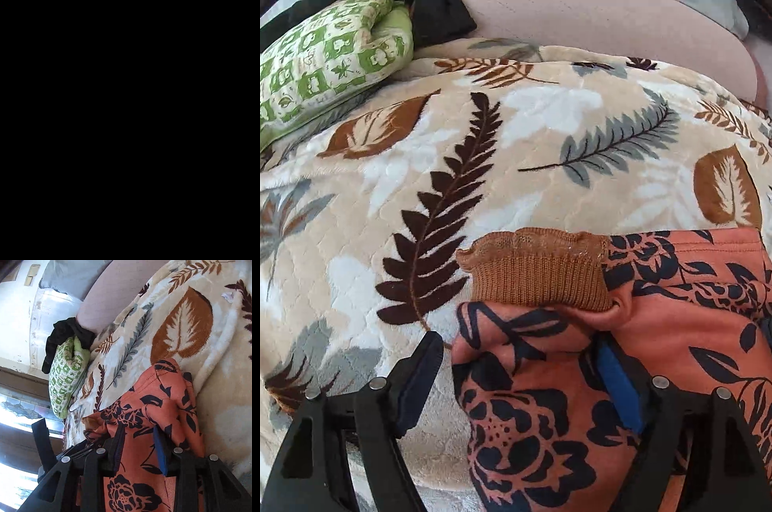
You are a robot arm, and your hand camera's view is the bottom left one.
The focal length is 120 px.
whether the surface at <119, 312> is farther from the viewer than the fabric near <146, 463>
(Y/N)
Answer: Y
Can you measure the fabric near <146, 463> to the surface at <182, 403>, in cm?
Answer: 7.0 cm
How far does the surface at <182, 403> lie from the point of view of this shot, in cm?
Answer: About 9.8 cm.
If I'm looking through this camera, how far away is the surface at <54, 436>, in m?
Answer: Approximately 0.952 m.
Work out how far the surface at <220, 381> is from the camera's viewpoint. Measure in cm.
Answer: Its depth is about 9.0 cm.
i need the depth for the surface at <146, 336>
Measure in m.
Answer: About 0.223 m from the camera.
